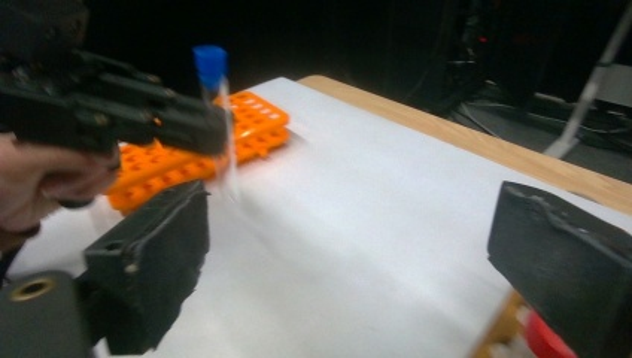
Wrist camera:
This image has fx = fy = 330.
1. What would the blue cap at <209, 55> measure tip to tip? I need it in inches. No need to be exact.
1 in
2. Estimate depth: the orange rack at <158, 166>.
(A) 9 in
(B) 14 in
B
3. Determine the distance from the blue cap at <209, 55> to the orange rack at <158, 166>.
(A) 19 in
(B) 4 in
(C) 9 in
C
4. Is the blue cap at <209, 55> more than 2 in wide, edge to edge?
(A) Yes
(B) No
B
